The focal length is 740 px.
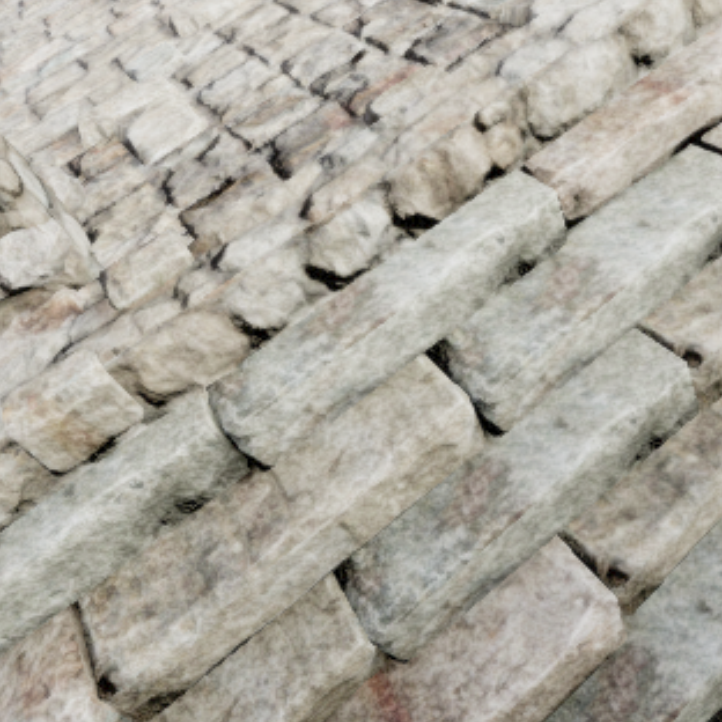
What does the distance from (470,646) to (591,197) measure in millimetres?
1288

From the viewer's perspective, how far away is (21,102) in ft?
13.0

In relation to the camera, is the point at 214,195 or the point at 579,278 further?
the point at 214,195

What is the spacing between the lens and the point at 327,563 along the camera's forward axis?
6.62ft

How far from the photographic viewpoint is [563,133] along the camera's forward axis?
2.15 meters

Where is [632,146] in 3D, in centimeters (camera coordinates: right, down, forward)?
(81, -64, 207)

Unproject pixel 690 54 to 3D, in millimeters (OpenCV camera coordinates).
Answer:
(1047, -973, 2158)

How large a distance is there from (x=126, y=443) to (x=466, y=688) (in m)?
1.07

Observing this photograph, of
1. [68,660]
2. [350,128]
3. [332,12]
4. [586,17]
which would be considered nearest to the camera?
[68,660]

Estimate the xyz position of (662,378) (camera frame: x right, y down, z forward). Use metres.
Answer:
(0.84, 0.04, 2.00)

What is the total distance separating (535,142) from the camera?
83.4 inches

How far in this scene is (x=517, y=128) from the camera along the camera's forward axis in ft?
6.76

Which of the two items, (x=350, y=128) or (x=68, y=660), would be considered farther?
(x=350, y=128)

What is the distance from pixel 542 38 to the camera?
2119 millimetres

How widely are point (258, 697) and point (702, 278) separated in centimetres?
168

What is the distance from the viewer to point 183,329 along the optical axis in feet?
6.31

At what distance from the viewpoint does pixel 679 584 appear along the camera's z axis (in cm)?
211

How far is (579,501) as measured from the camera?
6.77ft

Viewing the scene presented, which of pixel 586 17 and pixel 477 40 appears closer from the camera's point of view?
pixel 586 17

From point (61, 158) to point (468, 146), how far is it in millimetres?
1999

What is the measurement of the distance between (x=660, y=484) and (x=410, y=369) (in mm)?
779

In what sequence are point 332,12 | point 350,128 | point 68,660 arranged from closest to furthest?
point 68,660, point 350,128, point 332,12

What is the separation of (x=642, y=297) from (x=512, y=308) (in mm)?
377
